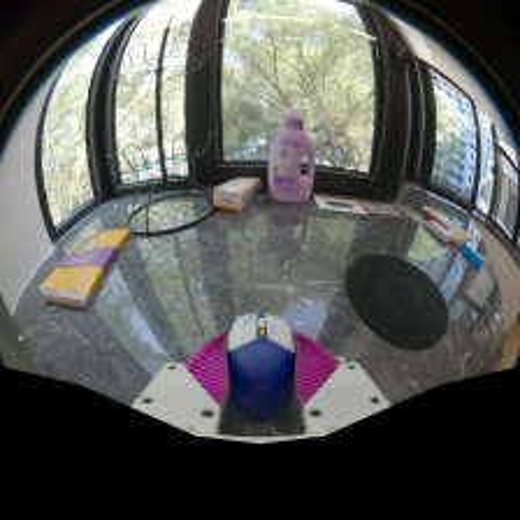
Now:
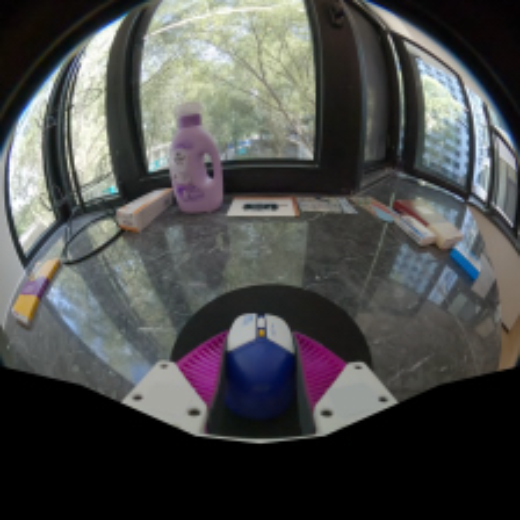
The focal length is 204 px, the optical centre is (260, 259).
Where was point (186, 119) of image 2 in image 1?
[293, 122]
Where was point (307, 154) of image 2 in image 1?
[364, 167]
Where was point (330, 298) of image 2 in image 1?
[412, 264]
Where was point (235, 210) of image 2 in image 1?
[322, 204]
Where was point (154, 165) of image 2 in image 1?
[231, 155]
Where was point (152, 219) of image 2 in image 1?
[246, 202]
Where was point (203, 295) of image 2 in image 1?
[343, 260]
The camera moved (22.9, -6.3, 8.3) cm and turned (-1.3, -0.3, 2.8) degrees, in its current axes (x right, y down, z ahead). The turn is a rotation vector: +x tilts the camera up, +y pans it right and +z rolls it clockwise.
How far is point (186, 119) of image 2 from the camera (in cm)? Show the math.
Same point in image 1: (293, 122)
Lens distortion: too large to triangulate
Estimated depth ~ 33.5 cm
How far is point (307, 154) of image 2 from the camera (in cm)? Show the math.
Same point in image 1: (364, 167)
Lens distortion: too large to triangulate
Estimated depth ~ 52.2 cm
